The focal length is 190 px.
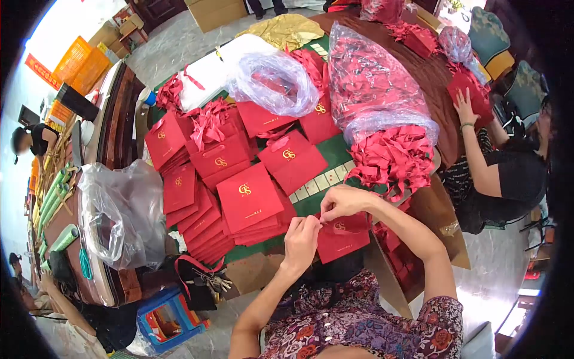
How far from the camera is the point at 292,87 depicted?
478 millimetres

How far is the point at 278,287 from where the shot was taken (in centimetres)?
34.2

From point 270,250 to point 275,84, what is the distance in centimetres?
45.2

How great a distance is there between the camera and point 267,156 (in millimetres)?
490

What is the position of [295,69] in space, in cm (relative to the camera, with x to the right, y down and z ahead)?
(4.3, -28.5, 42.1)

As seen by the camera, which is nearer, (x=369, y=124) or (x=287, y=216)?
(x=369, y=124)

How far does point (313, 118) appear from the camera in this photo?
49.5cm

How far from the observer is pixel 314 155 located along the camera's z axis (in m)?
0.500

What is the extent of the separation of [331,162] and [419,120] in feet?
0.907

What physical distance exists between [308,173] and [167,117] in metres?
0.465

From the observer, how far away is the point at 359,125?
40.1cm

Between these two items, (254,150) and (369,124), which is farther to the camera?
(254,150)

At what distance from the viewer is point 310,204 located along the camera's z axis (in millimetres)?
488

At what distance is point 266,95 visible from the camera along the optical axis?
428mm

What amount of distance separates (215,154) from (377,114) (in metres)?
0.420

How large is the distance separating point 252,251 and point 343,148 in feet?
1.234

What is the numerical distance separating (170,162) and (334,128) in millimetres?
505

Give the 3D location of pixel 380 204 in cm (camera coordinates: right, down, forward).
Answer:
(19.4, 5.1, 31.3)

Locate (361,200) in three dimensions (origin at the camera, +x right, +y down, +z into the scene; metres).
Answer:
(0.157, 0.044, 0.328)

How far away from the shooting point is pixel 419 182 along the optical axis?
417 mm
